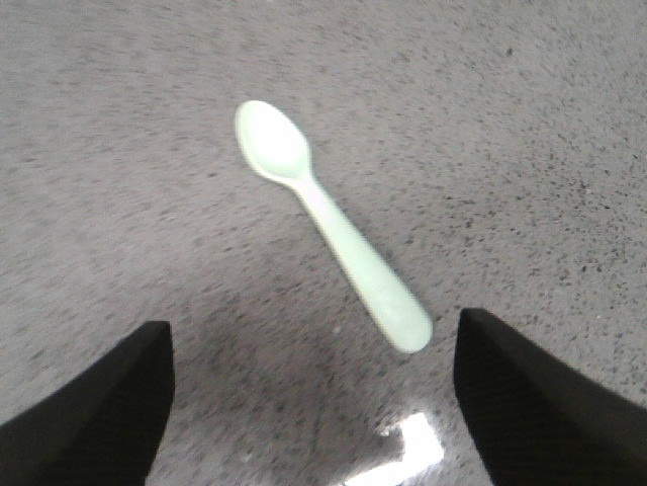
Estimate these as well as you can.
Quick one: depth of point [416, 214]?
around 27.4 cm

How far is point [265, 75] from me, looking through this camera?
around 30.3 cm

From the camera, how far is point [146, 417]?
around 10.4 cm

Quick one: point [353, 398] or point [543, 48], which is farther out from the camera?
point [543, 48]

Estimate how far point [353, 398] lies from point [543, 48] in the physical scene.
around 24.0 cm

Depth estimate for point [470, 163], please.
around 28.5 cm

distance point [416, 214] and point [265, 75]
around 12.3 cm

